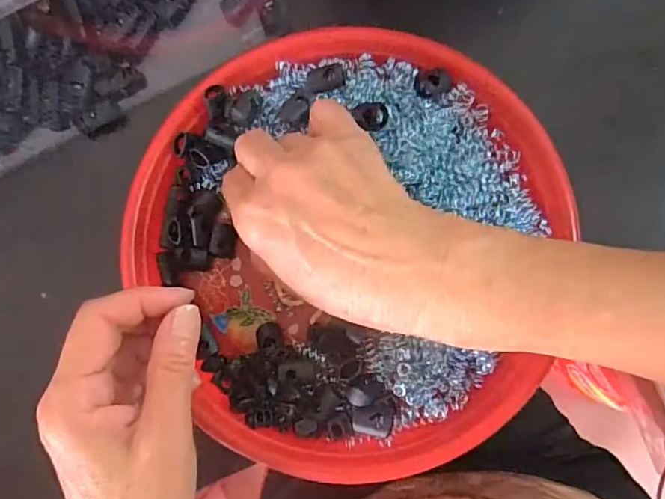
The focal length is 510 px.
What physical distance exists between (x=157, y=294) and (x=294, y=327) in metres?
0.090

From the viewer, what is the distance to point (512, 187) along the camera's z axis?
28.3cm

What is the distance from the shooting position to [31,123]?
0.317 m

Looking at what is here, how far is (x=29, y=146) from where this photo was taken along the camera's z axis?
1.059ft

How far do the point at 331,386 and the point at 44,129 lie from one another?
0.240m

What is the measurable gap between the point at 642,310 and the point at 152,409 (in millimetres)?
201

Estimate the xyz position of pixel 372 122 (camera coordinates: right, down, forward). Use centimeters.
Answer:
(2.1, -6.8, 27.6)

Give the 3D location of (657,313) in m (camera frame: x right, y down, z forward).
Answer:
(0.124, 0.024, 0.204)

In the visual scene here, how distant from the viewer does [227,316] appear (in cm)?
30.0

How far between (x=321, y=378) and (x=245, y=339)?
51mm

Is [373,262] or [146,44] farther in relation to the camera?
[146,44]

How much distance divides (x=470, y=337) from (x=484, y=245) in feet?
0.125

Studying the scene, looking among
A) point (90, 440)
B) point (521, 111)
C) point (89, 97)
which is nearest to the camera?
point (90, 440)

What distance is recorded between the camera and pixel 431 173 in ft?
0.932

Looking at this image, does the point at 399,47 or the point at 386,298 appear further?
the point at 399,47

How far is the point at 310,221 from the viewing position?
8.54 inches

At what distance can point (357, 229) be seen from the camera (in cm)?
21.6

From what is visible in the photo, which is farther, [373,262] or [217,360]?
[217,360]

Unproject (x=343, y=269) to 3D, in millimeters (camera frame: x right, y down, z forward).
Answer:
(5, 9, 218)

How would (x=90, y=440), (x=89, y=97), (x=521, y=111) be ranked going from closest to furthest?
(x=90, y=440) → (x=521, y=111) → (x=89, y=97)

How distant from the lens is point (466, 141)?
11.35 inches

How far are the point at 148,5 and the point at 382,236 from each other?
0.747 ft

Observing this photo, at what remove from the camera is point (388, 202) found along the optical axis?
22.2cm
